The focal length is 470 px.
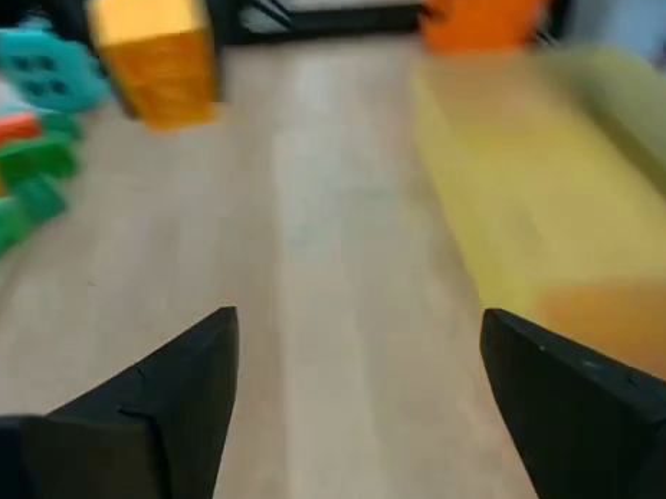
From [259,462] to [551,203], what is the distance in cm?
28.0

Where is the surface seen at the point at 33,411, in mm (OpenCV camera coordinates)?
(-167, 91, 252)

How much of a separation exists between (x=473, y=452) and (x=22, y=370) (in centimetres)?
26.1

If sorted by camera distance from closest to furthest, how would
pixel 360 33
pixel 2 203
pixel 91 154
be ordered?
pixel 2 203, pixel 91 154, pixel 360 33

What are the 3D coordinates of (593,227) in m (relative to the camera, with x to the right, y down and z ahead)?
(0.188, -0.016, 0.340)

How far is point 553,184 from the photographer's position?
14.79 inches

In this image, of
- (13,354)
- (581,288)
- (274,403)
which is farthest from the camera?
(13,354)

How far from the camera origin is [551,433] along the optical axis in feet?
0.264

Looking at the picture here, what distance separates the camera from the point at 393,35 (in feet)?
1.969

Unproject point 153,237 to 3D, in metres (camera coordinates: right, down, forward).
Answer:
(-0.137, -0.009, 0.348)

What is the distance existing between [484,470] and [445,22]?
17.58 inches

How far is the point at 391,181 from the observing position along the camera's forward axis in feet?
1.269

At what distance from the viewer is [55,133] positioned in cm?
42.6

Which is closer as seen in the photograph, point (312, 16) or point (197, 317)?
point (197, 317)

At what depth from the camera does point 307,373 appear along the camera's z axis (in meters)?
0.267

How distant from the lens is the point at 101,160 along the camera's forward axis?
1.392ft

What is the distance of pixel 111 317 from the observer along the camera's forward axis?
29.7 centimetres

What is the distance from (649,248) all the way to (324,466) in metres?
0.264

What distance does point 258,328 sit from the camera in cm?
28.9

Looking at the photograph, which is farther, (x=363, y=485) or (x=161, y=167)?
(x=161, y=167)

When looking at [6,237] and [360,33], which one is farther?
[360,33]

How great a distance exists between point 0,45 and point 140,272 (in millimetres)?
301

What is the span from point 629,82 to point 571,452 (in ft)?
1.363
